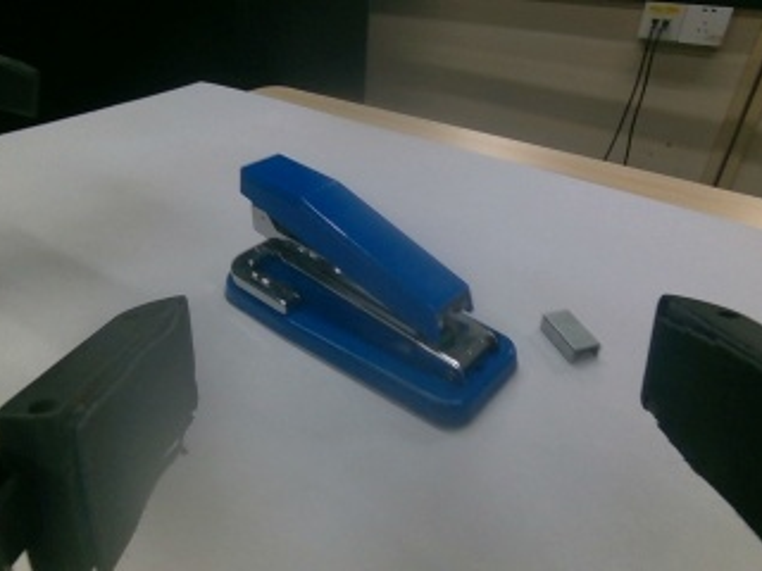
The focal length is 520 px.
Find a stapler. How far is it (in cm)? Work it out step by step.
Pixel: (336, 281)
Edges: (323, 357), (401, 232)
Span in the image = √((401 − 323)² + (357 − 232)²) = 147 px
Physical span ≈ 5.8 cm
Depth = focal length × physical span ÷ span in the image = 520 × 5.8 ÷ 147 = 20.5 cm
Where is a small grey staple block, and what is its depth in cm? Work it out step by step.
Pixel: (572, 339)
Edges: (551, 315), (587, 356)
Span in the image = √((587 − 551)² + (356 − 315)²) = 55 px
Physical span ≈ 2.3 cm
Depth = focal length × physical span ÷ span in the image = 520 × 2.3 ÷ 55 = 21.7 cm
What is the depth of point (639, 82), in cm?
124.8
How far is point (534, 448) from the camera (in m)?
0.17
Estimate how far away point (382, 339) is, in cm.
19.9
